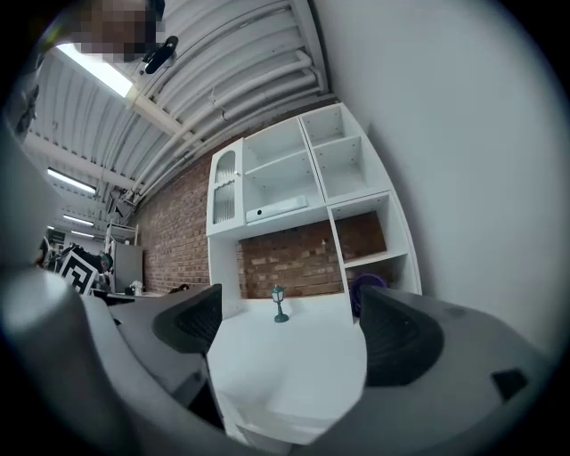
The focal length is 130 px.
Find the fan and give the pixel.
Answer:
(367, 283)

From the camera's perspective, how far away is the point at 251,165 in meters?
0.920

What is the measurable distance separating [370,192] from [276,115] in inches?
59.49

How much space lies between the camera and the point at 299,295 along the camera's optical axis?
828 mm

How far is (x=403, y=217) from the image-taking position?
0.449 m

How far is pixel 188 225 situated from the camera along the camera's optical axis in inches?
56.16

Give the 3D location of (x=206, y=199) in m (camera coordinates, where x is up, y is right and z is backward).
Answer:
(0.271, -0.917, -1.406)

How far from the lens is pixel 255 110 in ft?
4.075

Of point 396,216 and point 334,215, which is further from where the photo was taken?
point 334,215

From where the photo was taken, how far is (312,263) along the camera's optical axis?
33.62 inches

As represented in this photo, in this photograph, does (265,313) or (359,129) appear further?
(265,313)

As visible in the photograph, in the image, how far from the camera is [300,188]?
2.988 ft

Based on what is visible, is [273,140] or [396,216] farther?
[273,140]

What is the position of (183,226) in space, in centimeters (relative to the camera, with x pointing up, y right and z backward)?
(-5.0, -130.7, -147.0)

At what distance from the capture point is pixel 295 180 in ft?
3.033

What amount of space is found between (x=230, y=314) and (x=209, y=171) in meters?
1.594

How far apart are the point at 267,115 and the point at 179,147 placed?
1.302m

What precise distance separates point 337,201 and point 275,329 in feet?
2.152
